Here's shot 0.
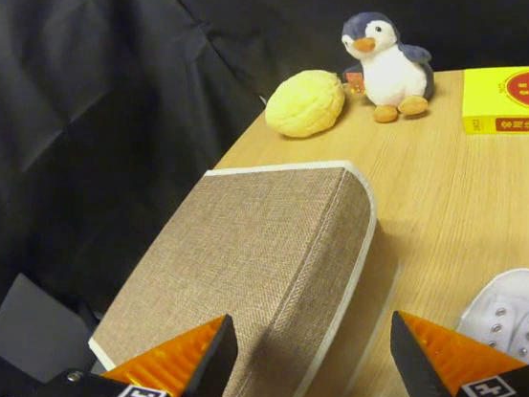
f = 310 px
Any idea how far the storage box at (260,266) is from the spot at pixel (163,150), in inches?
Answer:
Roughly 38.4 inches.
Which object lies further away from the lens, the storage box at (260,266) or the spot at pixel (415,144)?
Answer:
The spot at pixel (415,144).
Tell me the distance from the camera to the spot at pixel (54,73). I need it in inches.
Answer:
Roughly 30.1 inches.
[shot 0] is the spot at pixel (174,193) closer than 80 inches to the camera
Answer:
Yes.
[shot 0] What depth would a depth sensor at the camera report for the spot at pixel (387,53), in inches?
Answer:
Roughly 18.4 inches.
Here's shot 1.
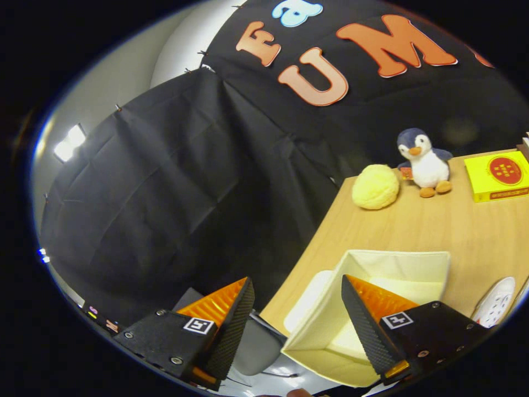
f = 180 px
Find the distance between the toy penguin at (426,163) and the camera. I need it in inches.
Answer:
Roughly 13.5 inches.
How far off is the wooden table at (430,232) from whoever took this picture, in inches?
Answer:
Roughly 11.8 inches.
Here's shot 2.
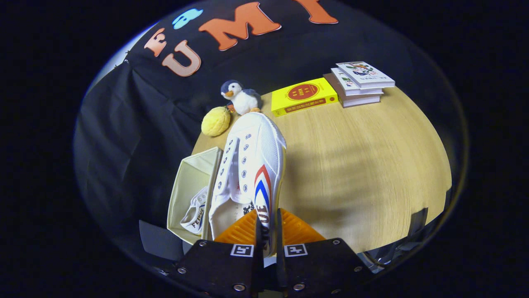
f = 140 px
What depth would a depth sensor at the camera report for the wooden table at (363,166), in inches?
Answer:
Roughly 10.9 inches.
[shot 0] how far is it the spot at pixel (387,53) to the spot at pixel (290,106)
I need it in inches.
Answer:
Roughly 8.6 inches.
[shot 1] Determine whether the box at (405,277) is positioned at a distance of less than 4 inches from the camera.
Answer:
No.
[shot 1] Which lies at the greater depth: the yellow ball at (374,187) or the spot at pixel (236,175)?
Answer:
The spot at pixel (236,175).
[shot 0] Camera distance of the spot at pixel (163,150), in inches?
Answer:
Roughly 42.4 inches.
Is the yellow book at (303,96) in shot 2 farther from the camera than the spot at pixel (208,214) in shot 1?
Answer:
No.
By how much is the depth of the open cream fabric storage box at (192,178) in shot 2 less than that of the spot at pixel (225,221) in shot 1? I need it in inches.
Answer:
21.0 inches.
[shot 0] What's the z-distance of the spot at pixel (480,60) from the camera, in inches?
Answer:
Roughly 20.9 inches.
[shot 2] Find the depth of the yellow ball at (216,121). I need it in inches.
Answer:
Roughly 23.7 inches.
